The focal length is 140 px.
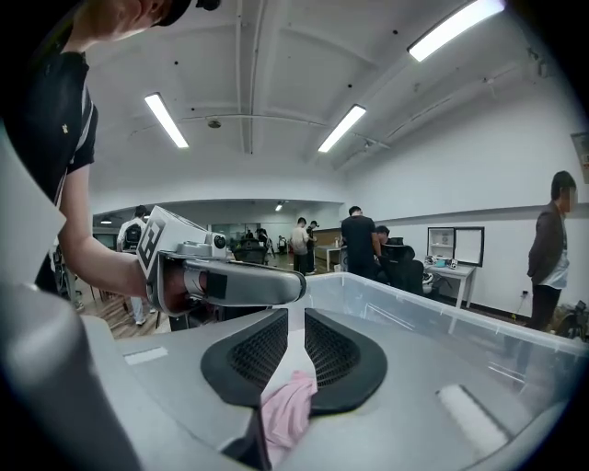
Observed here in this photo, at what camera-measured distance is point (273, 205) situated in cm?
535.6

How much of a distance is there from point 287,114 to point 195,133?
6.563 feet

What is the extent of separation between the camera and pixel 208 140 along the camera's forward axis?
8.234 ft

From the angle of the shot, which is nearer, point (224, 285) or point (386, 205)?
point (224, 285)

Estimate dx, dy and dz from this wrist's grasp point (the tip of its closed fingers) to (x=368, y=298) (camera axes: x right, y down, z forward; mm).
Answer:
(195, 105, 205)

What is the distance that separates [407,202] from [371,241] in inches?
63.52

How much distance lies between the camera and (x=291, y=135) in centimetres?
269.9

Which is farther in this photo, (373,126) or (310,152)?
(310,152)

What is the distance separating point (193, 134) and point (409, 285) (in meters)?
4.390

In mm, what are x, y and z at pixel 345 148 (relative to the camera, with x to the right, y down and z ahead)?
(1285, -2214, 3041)

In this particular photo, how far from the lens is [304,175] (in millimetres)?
3568

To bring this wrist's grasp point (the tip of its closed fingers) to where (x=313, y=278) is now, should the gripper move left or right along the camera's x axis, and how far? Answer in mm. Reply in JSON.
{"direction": "right", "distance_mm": 63}

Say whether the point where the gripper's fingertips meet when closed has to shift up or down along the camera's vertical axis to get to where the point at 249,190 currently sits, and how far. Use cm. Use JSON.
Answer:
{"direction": "up", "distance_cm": 115.9}

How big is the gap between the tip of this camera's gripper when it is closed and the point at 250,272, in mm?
37

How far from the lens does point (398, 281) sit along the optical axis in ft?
3.785

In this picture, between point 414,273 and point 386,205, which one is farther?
point 386,205

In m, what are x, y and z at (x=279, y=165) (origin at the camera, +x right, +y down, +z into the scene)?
(-0.397, -1.863, 3.380)

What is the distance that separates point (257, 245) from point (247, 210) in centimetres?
332.0

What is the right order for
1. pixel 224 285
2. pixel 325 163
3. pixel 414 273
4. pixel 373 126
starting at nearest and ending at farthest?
pixel 224 285, pixel 414 273, pixel 373 126, pixel 325 163

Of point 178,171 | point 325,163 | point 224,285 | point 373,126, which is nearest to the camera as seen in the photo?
point 224,285

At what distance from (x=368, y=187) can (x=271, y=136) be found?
2.628 meters

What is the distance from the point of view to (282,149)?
3.209 metres

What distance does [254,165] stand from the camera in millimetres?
3200

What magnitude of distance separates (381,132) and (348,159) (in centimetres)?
111.0

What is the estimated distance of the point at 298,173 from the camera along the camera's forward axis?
3525 mm

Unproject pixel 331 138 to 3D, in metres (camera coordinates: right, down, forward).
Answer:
(0.628, -1.654, 2.017)

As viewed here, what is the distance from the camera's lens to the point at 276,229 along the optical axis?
541.3 cm
